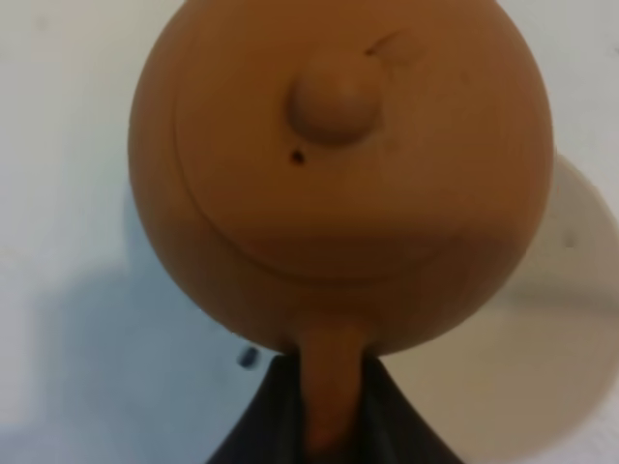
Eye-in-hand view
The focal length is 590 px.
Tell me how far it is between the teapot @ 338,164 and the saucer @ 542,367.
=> 0.130 meters.
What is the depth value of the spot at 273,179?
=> 0.093 meters.
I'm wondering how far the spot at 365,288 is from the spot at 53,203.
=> 0.170 meters.
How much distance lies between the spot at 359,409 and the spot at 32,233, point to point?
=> 0.178 meters.
